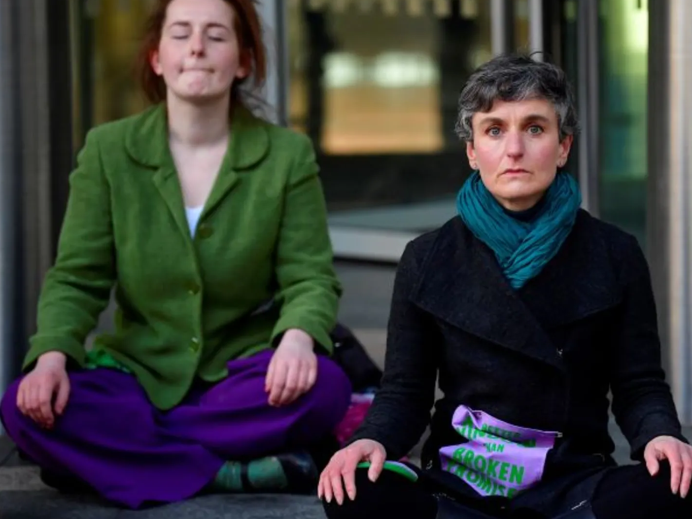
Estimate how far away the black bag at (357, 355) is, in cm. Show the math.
Endpoints: (331, 332), (375, 391)
Physical span ~ 19.6 cm
Apparent span = sqrt((375 - 331)**2 + (391 - 332)**2) = 74 px
Focal length ~ 2050 px
Distance = focal length * physical span / apparent span = 2050 * 19.6 / 74 = 543.0 cm
